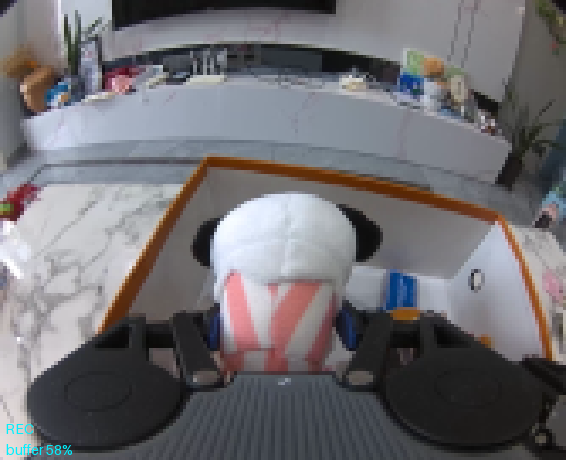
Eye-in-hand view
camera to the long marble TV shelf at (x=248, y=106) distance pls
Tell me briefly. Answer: Maybe 112.1 cm.
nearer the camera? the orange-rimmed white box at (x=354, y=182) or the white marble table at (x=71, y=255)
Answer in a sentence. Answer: The orange-rimmed white box is closest.
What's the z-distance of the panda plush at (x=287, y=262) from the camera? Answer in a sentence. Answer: It's 10.3 cm away.
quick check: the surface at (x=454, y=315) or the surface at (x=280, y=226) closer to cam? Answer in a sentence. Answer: The nearer one is the surface at (x=280, y=226).
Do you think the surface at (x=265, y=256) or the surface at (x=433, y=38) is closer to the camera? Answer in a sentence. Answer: The surface at (x=265, y=256) sits closer.
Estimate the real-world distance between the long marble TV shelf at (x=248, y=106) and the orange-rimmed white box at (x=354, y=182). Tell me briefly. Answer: Best guess: 110.0 cm.
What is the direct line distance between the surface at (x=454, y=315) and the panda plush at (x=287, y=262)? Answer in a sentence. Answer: It comes to 24.5 cm.
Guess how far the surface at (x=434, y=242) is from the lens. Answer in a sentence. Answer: It's about 23.4 cm away.
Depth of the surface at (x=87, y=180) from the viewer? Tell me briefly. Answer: 101.7 cm.
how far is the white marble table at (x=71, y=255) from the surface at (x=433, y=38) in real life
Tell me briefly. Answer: Roughly 163.3 cm in a straight line.
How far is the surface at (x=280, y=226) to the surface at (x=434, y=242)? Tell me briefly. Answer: 19.4 cm
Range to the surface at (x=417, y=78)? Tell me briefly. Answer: Close to 109.1 cm.
